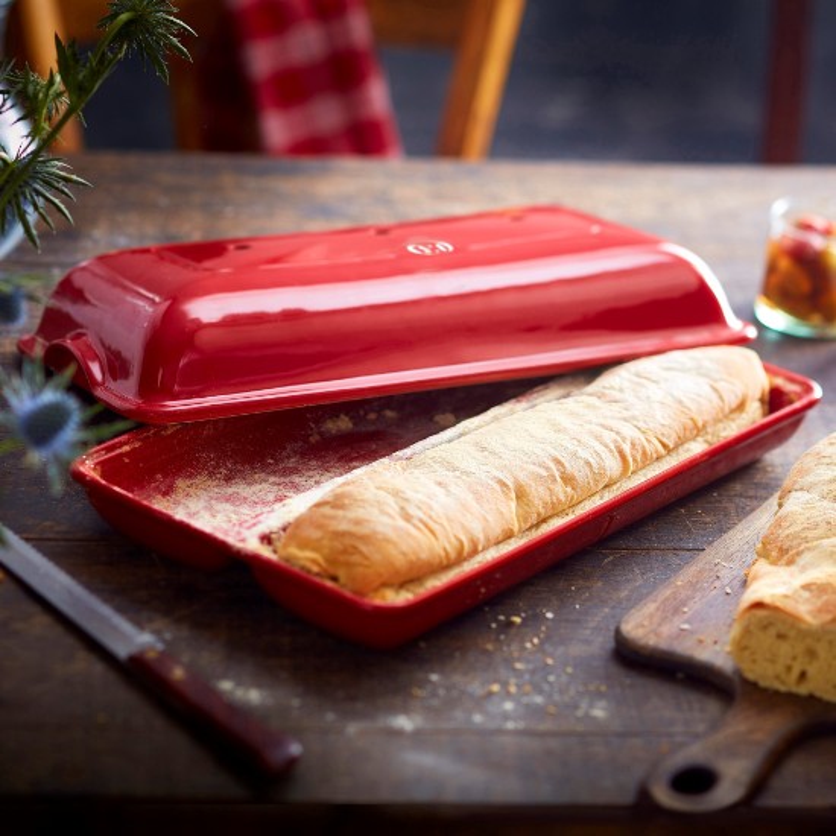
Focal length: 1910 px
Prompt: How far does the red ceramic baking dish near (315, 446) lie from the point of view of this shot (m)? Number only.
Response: 1.115

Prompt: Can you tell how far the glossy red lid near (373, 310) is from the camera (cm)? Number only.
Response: 111.1

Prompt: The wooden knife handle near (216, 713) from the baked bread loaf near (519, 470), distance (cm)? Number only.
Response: 22.1

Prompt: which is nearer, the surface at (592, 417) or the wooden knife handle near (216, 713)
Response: wooden knife handle near (216, 713)

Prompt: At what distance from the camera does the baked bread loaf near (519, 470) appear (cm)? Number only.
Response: 99.8

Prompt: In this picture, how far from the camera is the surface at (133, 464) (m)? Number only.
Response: 1.043

